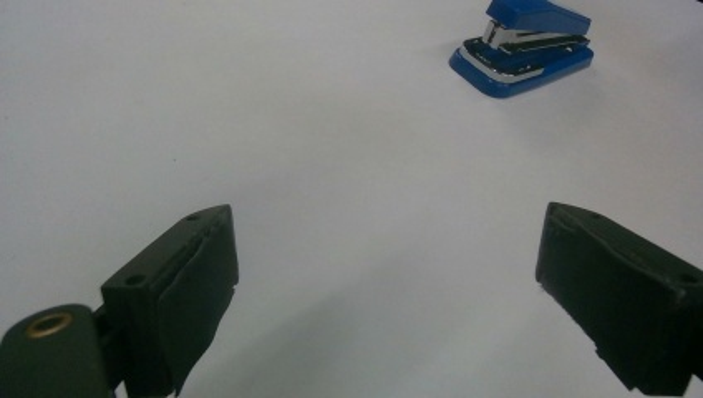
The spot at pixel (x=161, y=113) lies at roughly 208 millimetres from the camera.
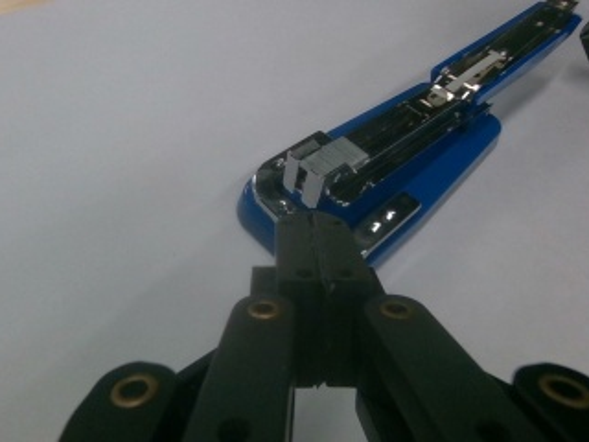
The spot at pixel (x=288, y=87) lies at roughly 213 millimetres from the camera.
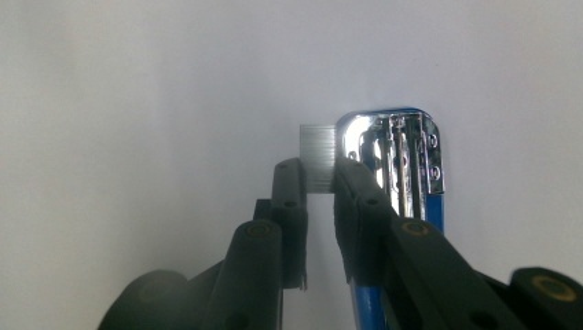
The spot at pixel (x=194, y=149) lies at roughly 182 millimetres from the camera.
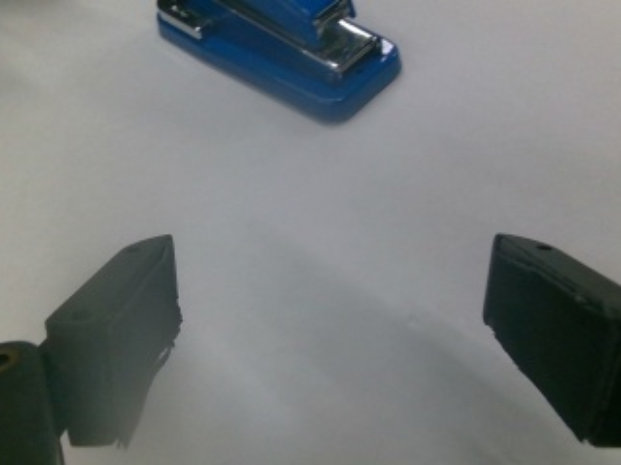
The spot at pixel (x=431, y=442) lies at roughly 113 millimetres from the camera.
